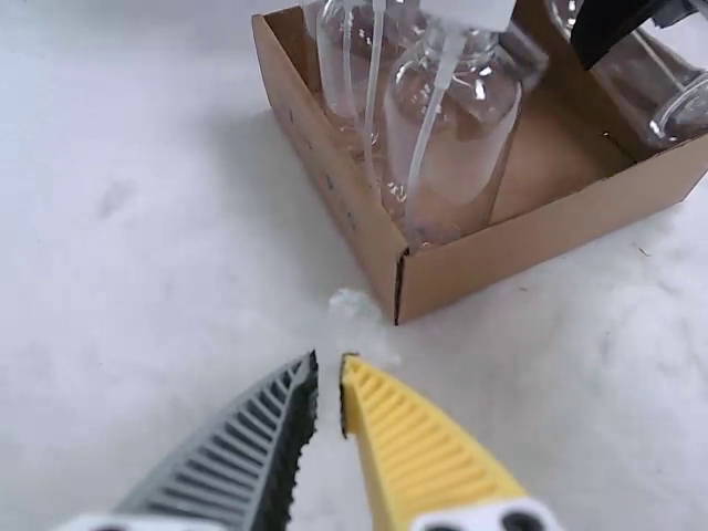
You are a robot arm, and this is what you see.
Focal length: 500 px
**Question:** Estimate how far the spot at pixel x=252, y=321 lies from the spot at pixel x=16, y=474 in the physical scene.
**Answer:** 9.8 cm

**Question:** Estimate how far the spot at pixel x=540, y=80 lies from the spot at pixel x=235, y=115 in the physical scene.
**Answer:** 17.0 cm

**Question:** Estimate how far the spot at pixel x=187, y=237 lies from the spot at pixel x=224, y=146 in the physical scene.
**Answer:** 6.1 cm

**Question:** In this picture, how far from the camera is the spot at pixel x=252, y=321?
**Answer:** 20.7 cm

**Question:** depth of the spot at pixel x=187, y=237
**Answer:** 23.3 cm

**Question:** Quick one: depth of the spot at pixel x=235, y=115?
**Answer:** 28.0 cm

